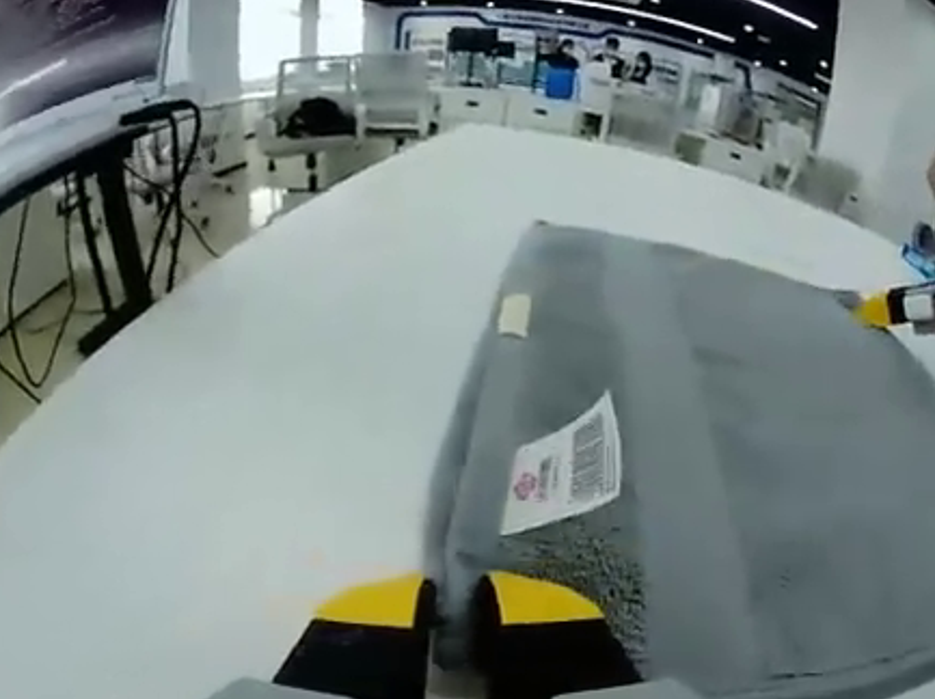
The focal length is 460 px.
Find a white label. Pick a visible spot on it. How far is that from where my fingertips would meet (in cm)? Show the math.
Where the fingertips would meet: at (467, 547), depth ≈ 12.4 cm
White label: at (564, 475), depth ≈ 14.2 cm
Forward = object depth − fingertip depth = 14.2 − 12.4 = 1.8 cm
Right of the fingertips ≈ 3.1 cm
Down from the fingertips ≈ -1.7 cm
Straight-line distance = √(forward² + right² + down²) = √(1.8² + 3.1² + (-1.7)²) = 4.0 cm
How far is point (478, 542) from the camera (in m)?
0.130
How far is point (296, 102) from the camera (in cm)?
213.4
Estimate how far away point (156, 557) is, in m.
0.118
